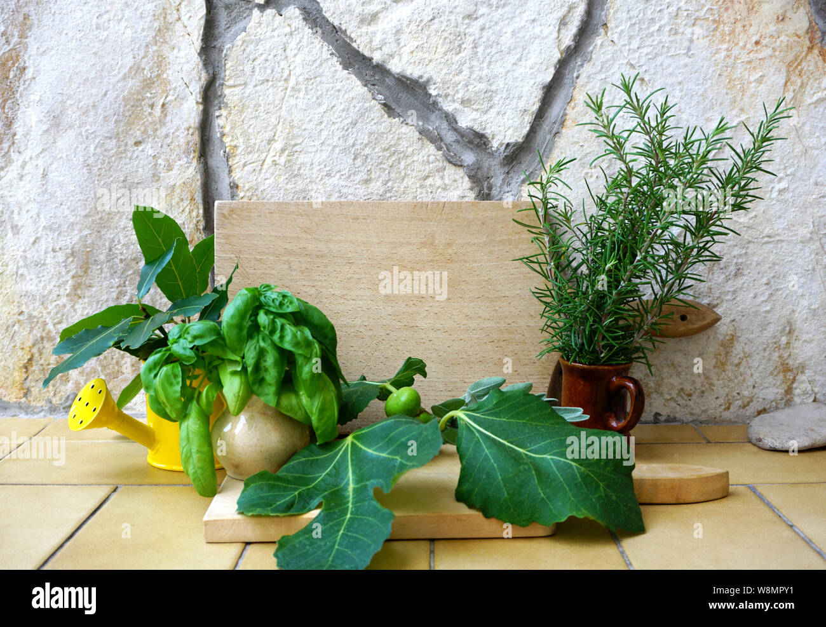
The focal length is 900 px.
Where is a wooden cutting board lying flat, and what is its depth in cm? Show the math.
Location: (440, 504)
Edges: (204, 525), (724, 483)
Size in the image = sqrt((724 - 204)**2 + (525 - 483)**2) = 522 px
Physical size ~ 41.6 cm
Distance = focal length * physical size / size in the image = 900 * 41.6 / 522 = 71.7 cm
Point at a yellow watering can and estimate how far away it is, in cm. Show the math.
Location: (135, 429)
Edges: (72, 403), (222, 466)
Size in the image = sqrt((222 - 72)**2 + (466 - 403)**2) = 163 px
Physical size ~ 14.6 cm
Distance = focal length * physical size / size in the image = 900 * 14.6 / 163 = 80.6 cm
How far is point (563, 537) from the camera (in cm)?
70.4
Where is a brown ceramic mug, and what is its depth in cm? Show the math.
Location: (602, 395)
Edges: (552, 377), (642, 414)
Size in the image = sqrt((642 - 552)**2 + (414 - 377)**2) = 97 px
Physical size ~ 8.9 cm
Distance = focal length * physical size / size in the image = 900 * 8.9 / 97 = 82.6 cm
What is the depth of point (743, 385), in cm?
92.8
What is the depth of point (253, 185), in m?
0.919
